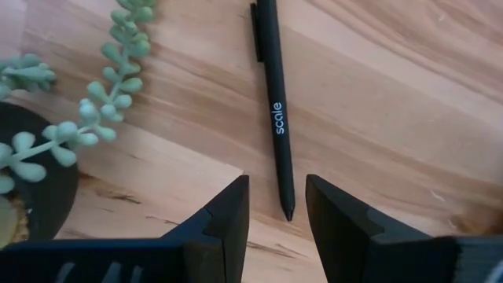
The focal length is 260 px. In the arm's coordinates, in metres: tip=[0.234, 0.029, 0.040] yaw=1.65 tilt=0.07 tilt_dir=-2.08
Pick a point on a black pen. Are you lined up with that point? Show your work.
Black pen: pixel (285, 171)
Spot straight below the gripper: (278, 148)
Gap right in the image ≈ 0.005 m
Gap up in the image ≈ -0.015 m
Image right, in the arm's axes = (cos(yaw), sin(yaw)) = (cos(1.65), sin(1.65)) = (-0.079, 0.997)
Image up, in the arm's axes = (-sin(yaw), cos(yaw)) = (-0.997, -0.079)
Move = gap right × image right + gap up × image up = 0.005 × (-0.079, 0.997) + (-0.015) × (-0.997, -0.079) = (0.015, 0.006) m
Target = tip + move = (0.234, 0.029) + (0.015, 0.006) = (0.249, 0.035) m
Distance to move = √(0.015² + 0.006²) = 0.016 m
Lined up (within 0.02 m)? 0.016 < 0.02, so yes
